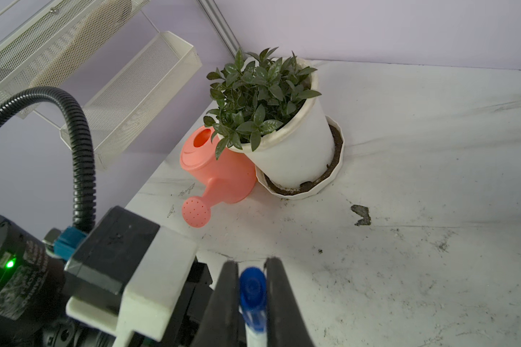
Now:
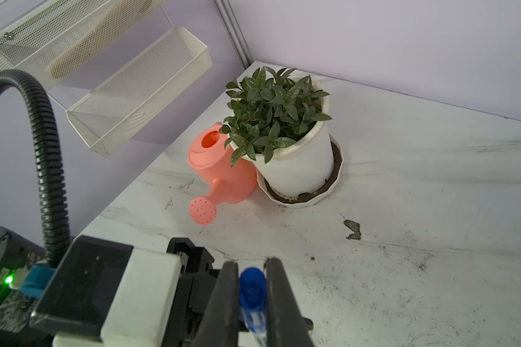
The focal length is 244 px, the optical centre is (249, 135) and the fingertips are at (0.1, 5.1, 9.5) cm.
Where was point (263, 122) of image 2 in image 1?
[250, 109]
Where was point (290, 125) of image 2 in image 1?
[279, 108]
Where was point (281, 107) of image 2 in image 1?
[265, 90]
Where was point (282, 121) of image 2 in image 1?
[269, 105]
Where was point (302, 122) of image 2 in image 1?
[289, 103]
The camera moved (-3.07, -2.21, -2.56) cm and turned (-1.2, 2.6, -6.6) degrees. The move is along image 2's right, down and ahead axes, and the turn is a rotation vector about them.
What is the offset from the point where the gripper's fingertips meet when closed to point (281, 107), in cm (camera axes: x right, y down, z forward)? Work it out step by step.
In image 1: (265, 90)
Lens distortion: small
With the camera's turn undone = (265, 90) rotated by (1.2, -2.6, 6.6) degrees = (259, 86)
Parallax in x = 259 - 281 = -22 px
Pixels from centre = 259 - 249 = 10 px
Depth = (focal length · move right - pixels from centre · move ahead) / parallax = (244 · (-3.07) - 10 · (-2.56)) / (-22) = (-749.08 - (-25.6)) / (-22) = -723.48 / (-22) = 32.9 cm
Right of the camera ≈ 4.3 cm
Down from the camera ≈ -3.5 cm
From the fingertips = (right, down, depth) - fingertips = (4.3, -3.5, 32.9) - (0.1, 5.1, 9.5) = (4.2, -8.6, 23.4) cm
Between the fingers? no
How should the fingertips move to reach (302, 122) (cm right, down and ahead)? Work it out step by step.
In image 1: (289, 103)
Lens distortion: small
With the camera's turn undone = (289, 103) rotated by (1.2, -2.6, 6.6) degrees = (282, 102)
Parallax in x = 282 - 302 = -20 px
Pixels from centre = 282 - 249 = 33 px
Depth = (focal length · move right - pixels from centre · move ahead) / parallax = (244 · (-3.07) - 33 · (-2.56)) / (-20) = (-749.08 - (-84.48)) / (-20) = -664.6 / (-20) = 33.2 cm
Right of the camera ≈ 7.2 cm
Down from the camera ≈ -1.6 cm
From the fingertips = (right, down, depth) - fingertips = (7.2, -1.6, 33.2) - (0.1, 5.1, 9.5) = (7.1, -6.7, 23.7) cm
Between the fingers? no
